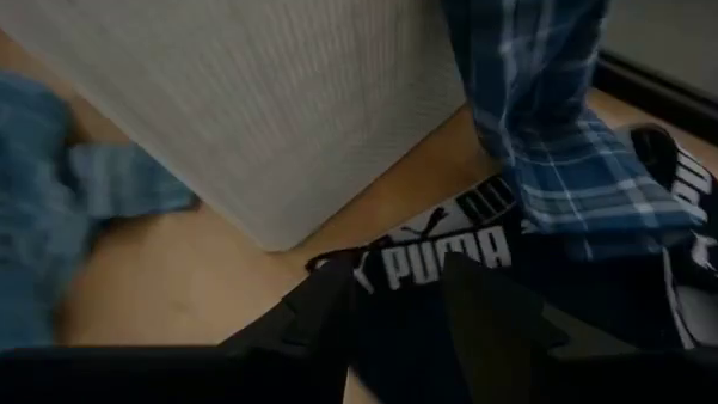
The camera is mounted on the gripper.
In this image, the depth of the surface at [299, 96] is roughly 15.9 cm.
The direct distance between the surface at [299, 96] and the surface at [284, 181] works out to 4.9 cm.
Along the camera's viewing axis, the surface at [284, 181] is 19.3 cm out.
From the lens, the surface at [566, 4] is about 15.8 cm away.
